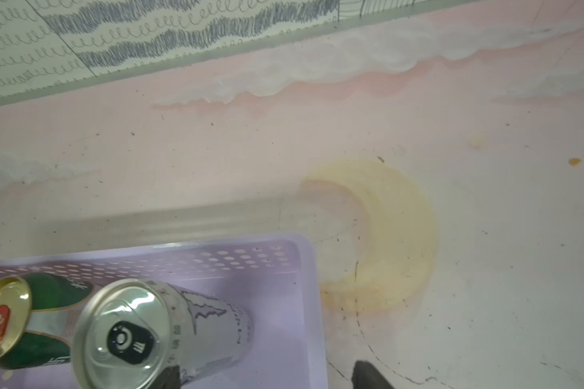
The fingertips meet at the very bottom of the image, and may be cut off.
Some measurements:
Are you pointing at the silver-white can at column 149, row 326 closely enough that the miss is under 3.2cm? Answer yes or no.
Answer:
No.
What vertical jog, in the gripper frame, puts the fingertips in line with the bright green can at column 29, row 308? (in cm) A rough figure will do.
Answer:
4cm down.
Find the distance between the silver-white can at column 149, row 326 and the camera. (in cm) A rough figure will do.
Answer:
13cm.
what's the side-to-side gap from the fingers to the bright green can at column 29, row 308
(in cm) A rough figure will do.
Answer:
17cm left.
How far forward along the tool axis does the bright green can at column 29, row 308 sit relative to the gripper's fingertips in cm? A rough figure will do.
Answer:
8cm.
